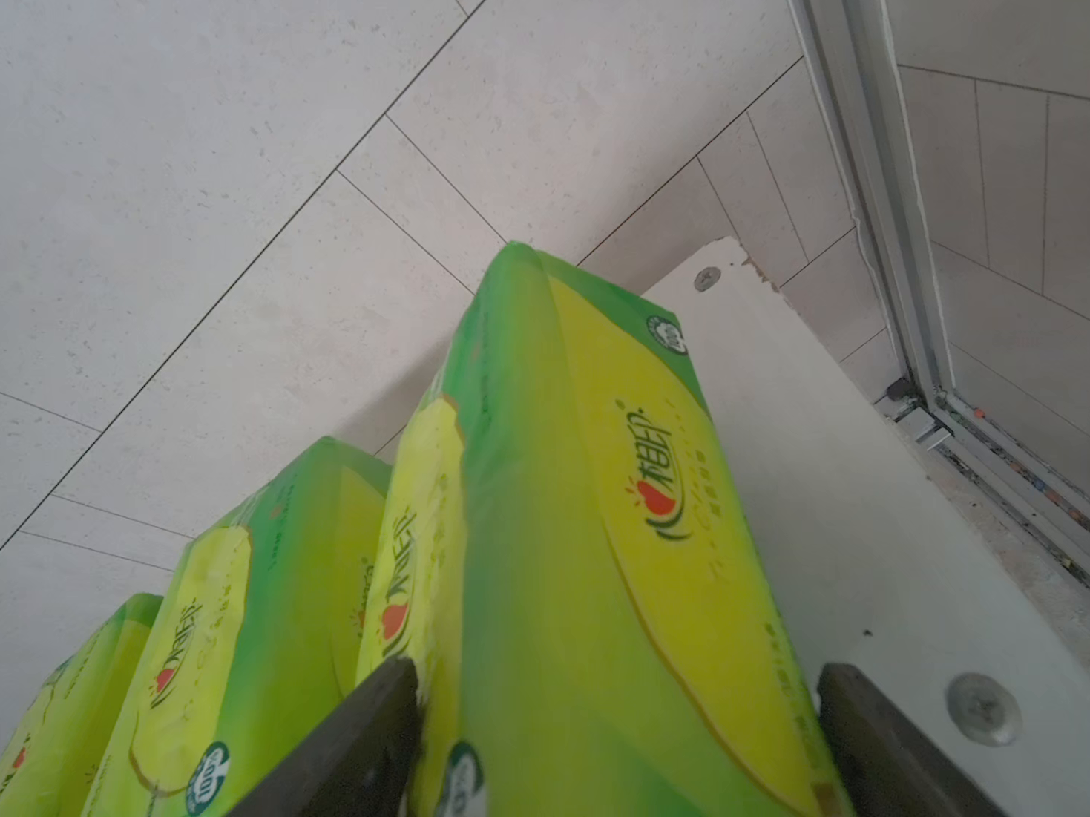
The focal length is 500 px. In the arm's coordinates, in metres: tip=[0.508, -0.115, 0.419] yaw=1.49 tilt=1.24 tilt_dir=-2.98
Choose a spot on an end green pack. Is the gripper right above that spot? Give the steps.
End green pack: at (618, 505)
Where the gripper would land: (617, 682)
Error right in the picture ≈ 0.014 m
Error up in the picture ≈ 0.021 m
Picture right, in the arm's axes = (cos(yaw), sin(yaw)) = (cos(1.49), sin(1.49)) = (0.081, 0.997)
Picture up, in the arm's axes = (-sin(yaw), cos(yaw)) = (-0.997, 0.081)
Move = error right × picture right + error up × picture up = 0.014 × (0.081, 0.997) + 0.021 × (-0.997, 0.081) = (-0.020, 0.016) m
Goal = tip + move = (0.508, -0.115) + (-0.020, 0.016) = (0.488, -0.099) m
Length of the move = √((-0.020)² + 0.016²) = 0.026 m
Lined up (within 0.02 m)? 0.026 ≥ 0.02, so no
